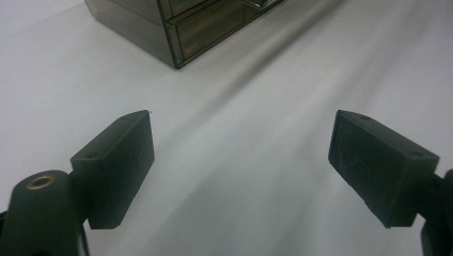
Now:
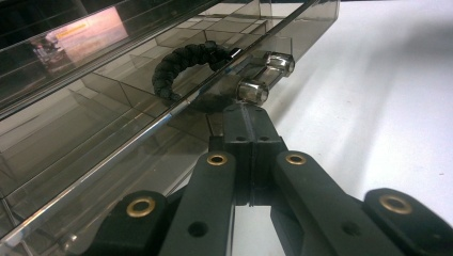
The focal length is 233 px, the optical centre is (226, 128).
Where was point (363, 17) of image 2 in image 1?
out of view
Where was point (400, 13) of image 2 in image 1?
out of view
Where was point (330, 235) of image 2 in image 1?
on the gripper
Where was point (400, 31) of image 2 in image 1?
out of view
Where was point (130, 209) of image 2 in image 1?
on the gripper
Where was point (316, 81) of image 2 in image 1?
out of view
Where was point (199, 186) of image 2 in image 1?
on the gripper
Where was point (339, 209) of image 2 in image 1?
on the gripper
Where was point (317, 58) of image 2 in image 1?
out of view
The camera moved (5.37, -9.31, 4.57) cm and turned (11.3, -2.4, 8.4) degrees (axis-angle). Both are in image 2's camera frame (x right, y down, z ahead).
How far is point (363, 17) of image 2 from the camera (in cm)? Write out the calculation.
Match in image 1: out of view, so can't triangulate
Depth by eye ≈ 35.6 cm
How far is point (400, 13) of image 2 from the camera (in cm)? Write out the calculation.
Match in image 1: out of view, so can't triangulate
Depth by eye ≈ 34.7 cm
